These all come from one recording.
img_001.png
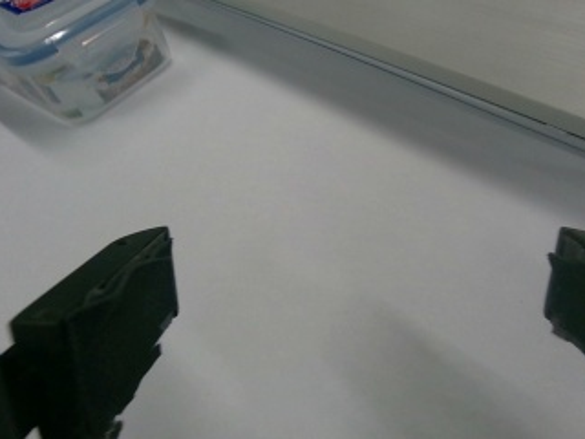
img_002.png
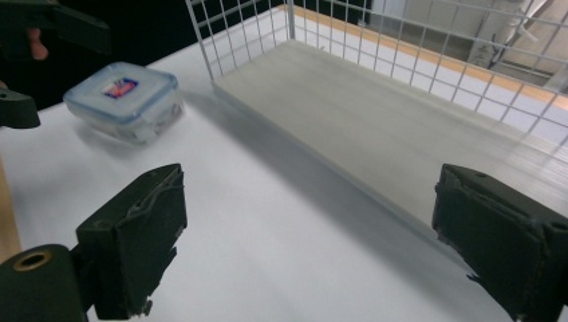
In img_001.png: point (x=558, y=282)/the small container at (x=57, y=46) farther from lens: The small container at (x=57, y=46)
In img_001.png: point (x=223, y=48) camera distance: 27.2 centimeters
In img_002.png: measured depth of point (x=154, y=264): 7.4 centimeters
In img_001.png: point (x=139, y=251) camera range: 7.9 centimeters
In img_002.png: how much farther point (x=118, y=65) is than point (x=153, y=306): 15.8 centimeters
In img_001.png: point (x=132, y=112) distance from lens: 24.5 centimeters
